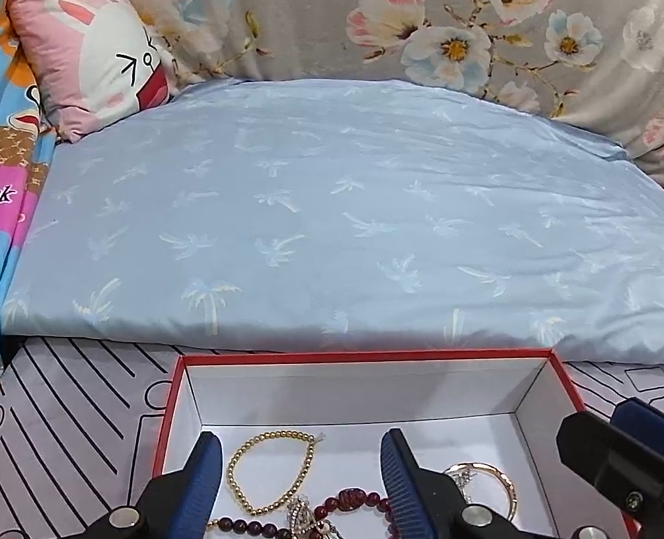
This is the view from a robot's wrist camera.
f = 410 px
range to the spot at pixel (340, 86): 88.7 centimetres
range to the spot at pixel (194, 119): 66.7 centimetres
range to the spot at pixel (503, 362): 22.9 centimetres
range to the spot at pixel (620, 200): 63.8 centimetres
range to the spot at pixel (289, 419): 23.5 centimetres
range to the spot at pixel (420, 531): 7.3 centimetres
